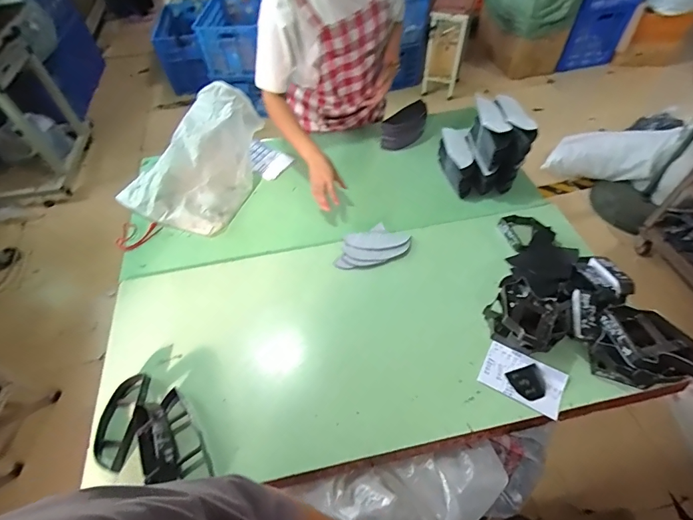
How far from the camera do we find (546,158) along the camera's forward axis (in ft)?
7.390

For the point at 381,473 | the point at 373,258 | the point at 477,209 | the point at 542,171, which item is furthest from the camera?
the point at 542,171

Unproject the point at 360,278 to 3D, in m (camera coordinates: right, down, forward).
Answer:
(0.034, 0.046, 0.942)

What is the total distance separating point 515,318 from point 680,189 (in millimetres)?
1365

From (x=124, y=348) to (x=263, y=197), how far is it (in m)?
0.544

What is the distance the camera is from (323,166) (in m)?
1.015

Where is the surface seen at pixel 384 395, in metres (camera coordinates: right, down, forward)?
(0.078, 0.279, 0.772)

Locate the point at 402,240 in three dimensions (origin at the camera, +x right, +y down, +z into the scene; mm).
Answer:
(149, -52, 1002)

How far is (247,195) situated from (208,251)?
0.222m

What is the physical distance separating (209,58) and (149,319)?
2.171 meters

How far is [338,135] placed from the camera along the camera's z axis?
4.346 ft

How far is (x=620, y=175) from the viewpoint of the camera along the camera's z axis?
6.501 ft

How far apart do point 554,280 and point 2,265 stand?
2.173 metres

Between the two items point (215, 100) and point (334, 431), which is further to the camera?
point (215, 100)

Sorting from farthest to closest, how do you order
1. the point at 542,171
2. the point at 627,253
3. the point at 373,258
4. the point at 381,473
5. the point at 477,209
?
the point at 542,171 > the point at 627,253 > the point at 477,209 > the point at 373,258 > the point at 381,473

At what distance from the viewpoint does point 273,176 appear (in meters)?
1.197

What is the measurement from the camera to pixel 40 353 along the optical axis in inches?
56.77

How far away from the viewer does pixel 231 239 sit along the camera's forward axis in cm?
104.2

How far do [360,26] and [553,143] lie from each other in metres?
1.834

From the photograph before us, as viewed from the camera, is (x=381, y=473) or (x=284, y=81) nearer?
(x=381, y=473)

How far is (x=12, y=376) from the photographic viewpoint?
1340 millimetres

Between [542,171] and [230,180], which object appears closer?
[230,180]

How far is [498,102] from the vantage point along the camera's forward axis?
1056mm
